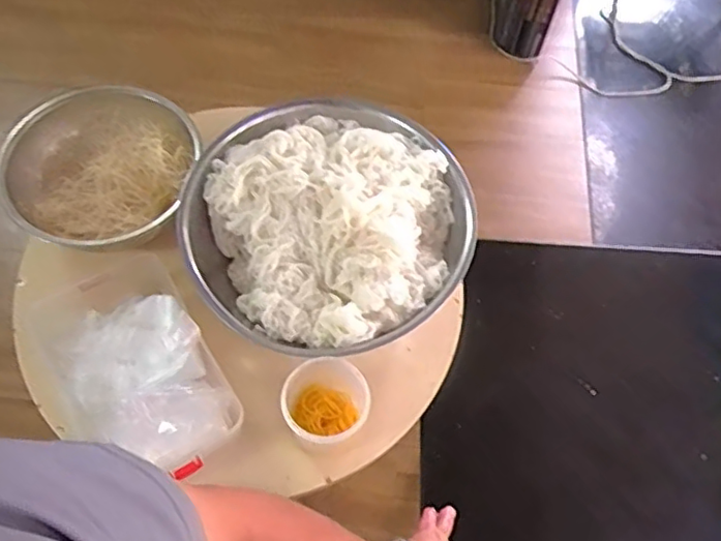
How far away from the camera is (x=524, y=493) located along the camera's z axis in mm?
771

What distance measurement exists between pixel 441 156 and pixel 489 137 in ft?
3.445

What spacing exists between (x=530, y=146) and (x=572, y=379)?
1.091 m

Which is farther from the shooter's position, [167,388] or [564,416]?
[564,416]

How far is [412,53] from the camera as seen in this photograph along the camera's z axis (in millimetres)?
2005

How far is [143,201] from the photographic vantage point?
787 mm

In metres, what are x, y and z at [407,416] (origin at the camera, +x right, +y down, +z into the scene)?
(0.056, 0.177, 0.754)

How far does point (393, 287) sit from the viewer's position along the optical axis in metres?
0.715

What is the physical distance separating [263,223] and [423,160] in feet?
0.736

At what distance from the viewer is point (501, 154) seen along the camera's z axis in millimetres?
1746

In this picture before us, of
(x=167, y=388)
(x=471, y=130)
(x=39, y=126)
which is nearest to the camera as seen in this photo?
(x=167, y=388)

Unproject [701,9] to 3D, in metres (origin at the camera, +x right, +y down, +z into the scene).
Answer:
(1.129, -0.862, 2.124)

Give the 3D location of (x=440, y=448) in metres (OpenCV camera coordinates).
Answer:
(0.100, 0.223, 0.776)

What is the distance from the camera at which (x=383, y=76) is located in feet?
6.691

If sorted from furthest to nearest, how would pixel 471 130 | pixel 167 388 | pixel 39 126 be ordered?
pixel 471 130, pixel 39 126, pixel 167 388

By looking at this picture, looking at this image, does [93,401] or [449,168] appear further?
[449,168]

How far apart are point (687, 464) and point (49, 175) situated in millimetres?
888

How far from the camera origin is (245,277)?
75.6 cm

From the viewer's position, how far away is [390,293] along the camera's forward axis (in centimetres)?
71.2

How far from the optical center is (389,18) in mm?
2007

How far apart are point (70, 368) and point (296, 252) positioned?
11.31 inches

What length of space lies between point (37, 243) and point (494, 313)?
0.602m
